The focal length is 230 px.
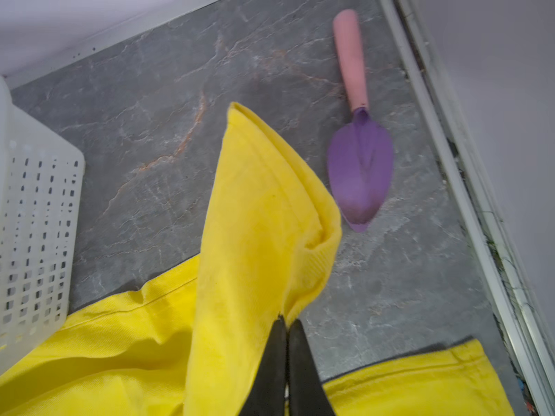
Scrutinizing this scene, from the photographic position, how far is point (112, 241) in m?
0.275

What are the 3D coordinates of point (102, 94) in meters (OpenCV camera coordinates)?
(-0.215, -0.130, 0.289)

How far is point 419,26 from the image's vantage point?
25.3 centimetres

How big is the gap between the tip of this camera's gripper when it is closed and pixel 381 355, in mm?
193

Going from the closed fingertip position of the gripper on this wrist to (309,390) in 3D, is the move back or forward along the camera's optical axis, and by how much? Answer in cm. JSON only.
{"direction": "back", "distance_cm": 3.4}

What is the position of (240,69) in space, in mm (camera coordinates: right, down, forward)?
(-43, -150, 269)

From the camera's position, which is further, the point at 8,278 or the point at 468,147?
the point at 468,147

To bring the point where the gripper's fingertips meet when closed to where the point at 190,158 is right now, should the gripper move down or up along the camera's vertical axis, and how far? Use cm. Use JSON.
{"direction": "up", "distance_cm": 10.2}

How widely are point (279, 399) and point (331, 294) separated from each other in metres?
0.193

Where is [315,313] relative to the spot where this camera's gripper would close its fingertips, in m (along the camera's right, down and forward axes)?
(0.038, 0.052, 0.147)

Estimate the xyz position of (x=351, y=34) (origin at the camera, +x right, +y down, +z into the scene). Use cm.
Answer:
(7.7, -16.7, 23.7)

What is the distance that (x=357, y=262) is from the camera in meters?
0.241

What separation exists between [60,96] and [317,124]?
32.3 cm

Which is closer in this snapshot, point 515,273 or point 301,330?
point 301,330

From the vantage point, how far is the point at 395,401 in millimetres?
227

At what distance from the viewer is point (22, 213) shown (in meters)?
0.203

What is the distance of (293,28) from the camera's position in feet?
0.869

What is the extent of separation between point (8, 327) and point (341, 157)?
320 mm

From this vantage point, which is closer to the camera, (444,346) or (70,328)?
(444,346)

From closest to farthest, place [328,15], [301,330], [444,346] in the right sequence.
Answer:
[301,330], [444,346], [328,15]

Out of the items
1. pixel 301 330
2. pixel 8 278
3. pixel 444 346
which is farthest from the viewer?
pixel 444 346

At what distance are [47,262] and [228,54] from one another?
11.02 inches

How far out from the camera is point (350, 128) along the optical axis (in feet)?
0.740

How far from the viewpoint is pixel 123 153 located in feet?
0.917

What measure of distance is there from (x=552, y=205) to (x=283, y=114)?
25.6 cm

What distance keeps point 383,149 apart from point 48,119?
398 mm

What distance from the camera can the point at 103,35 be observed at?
29.5 centimetres
